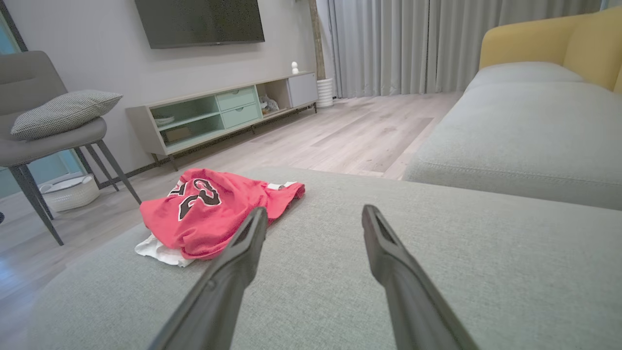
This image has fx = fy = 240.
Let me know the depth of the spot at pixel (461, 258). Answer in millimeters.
223 mm
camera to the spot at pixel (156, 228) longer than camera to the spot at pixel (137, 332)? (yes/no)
yes
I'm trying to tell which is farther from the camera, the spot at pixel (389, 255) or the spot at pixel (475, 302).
the spot at pixel (475, 302)
